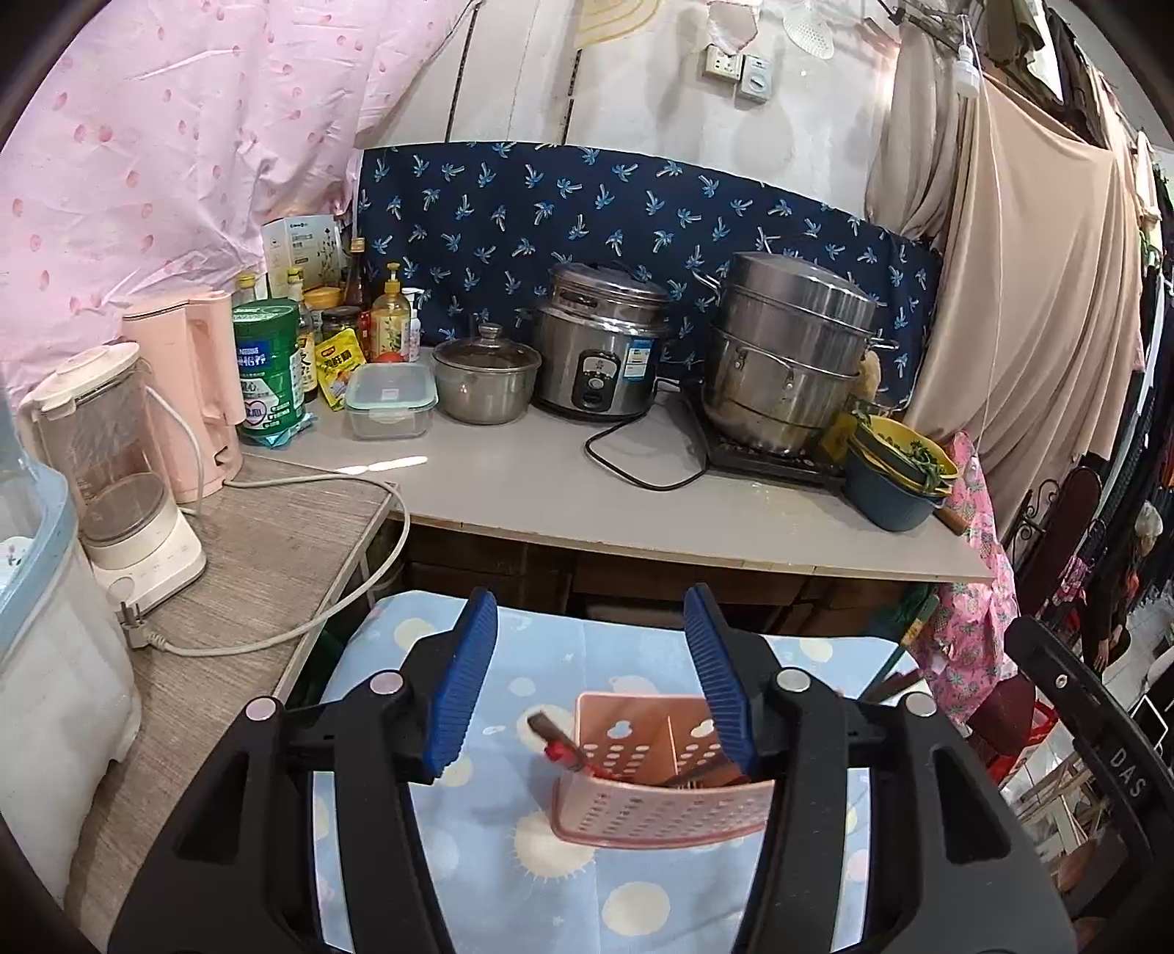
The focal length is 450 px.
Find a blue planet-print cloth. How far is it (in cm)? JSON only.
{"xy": [511, 856], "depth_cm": 24.4}
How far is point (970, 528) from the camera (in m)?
0.73
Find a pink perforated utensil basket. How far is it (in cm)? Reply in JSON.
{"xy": [646, 740], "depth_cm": 26.7}
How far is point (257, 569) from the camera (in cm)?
35.0
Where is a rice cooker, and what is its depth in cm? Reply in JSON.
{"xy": [601, 332], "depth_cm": 71.4}
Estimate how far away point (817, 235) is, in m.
0.84
